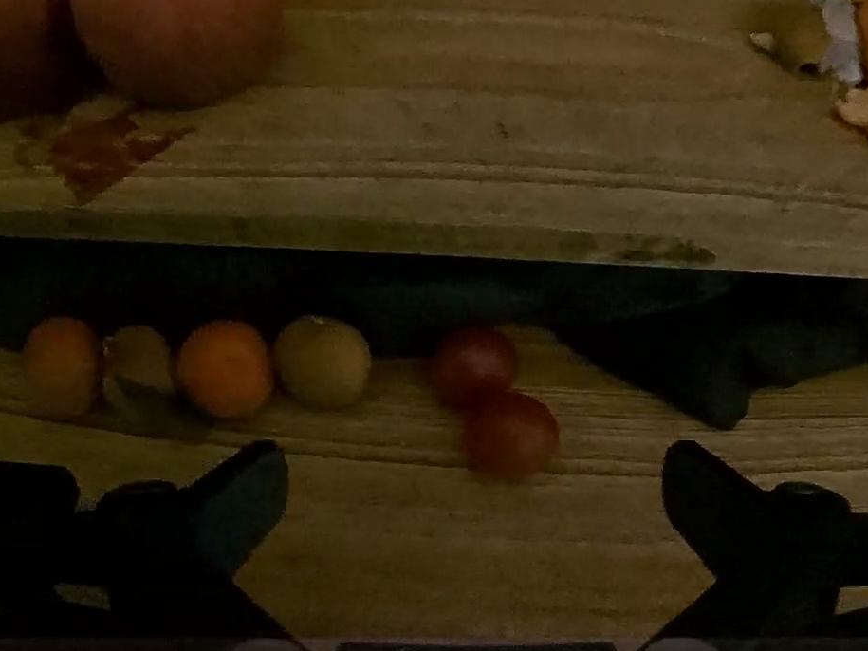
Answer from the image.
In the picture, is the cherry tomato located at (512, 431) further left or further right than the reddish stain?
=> right
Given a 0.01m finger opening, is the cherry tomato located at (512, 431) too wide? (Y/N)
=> Y
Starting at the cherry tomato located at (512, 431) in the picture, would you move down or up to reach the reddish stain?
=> up
